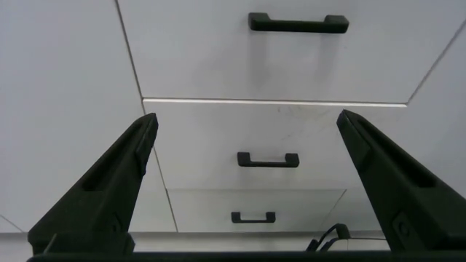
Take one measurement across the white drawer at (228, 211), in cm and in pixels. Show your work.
Physical span ≈ 35.6 cm
Endpoints: (172, 211), (330, 211)
Span in pixels = 330 − 172 = 158 px
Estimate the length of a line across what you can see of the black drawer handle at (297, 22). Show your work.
Physical span ≈ 10.1 cm
Endpoints: (248, 21), (348, 24)
Span in pixels = √((348 − 248)² + (24 − 21)²) = 100 px
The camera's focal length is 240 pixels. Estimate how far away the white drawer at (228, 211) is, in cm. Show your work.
Depth = focal length × physical span ÷ span in pixels = 240 × 35.6 ÷ 158 = 54.1 cm
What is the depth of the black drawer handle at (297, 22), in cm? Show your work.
Depth = focal length × physical span ÷ span in pixels = 240 × 10.1 ÷ 100 = 24.2 cm
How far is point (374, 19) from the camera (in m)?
0.25
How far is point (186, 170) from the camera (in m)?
0.41
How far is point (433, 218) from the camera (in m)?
0.07
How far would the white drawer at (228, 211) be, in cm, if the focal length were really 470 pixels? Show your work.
Depth = focal length × physical span ÷ span in pixels = 470 × 35.6 ÷ 158 = 105.9 cm
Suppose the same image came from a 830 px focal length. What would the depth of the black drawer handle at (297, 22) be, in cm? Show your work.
Depth = focal length × physical span ÷ span in pixels = 830 × 10.1 ÷ 100 = 83.8 cm
